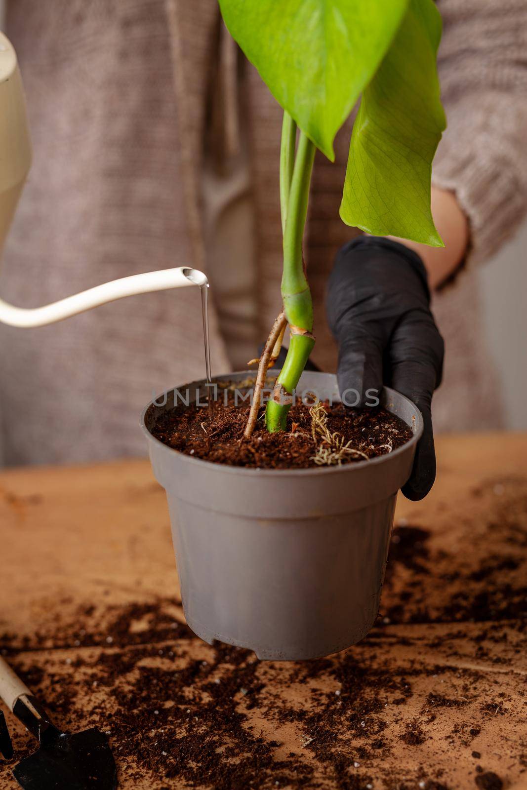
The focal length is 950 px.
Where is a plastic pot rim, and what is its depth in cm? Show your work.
Location: (284, 472)
Edges: (144, 434), (415, 444)
Size in the image = √((415 − 144)² + (444 − 434)²) = 271 px
Real size ≈ 13.0 cm
Distance from the camera = focal length × real size ÷ size in the image = 950 × 13.0 ÷ 271 = 45.6 cm
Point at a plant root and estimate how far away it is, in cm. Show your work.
Location: (262, 371)
Edges: (245, 438), (281, 313)
Size in the image = √((281 − 245)² + (438 − 313)²) = 130 px
Real size ≈ 7.2 cm
Distance from the camera = focal length × real size ÷ size in the image = 950 × 7.2 ÷ 130 = 52.6 cm
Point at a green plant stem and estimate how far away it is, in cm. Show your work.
Location: (294, 288)
Edges: (282, 430), (304, 134)
Size in the image = √((304 − 282)² + (430 − 134)²) = 297 px
Real size ≈ 15.7 cm
Distance from the camera = focal length × real size ÷ size in the image = 950 × 15.7 ÷ 297 = 50.2 cm
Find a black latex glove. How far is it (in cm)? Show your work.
Location: (388, 335)
Edges: (362, 236), (426, 494)
Size in the image = √((426 − 362)² + (494 − 236)²) = 266 px
Real size ≈ 17.0 cm
Distance from the camera = focal length × real size ÷ size in the image = 950 × 17.0 ÷ 266 = 60.7 cm
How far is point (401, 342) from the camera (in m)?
0.598
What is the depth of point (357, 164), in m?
0.466
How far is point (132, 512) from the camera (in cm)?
78.1
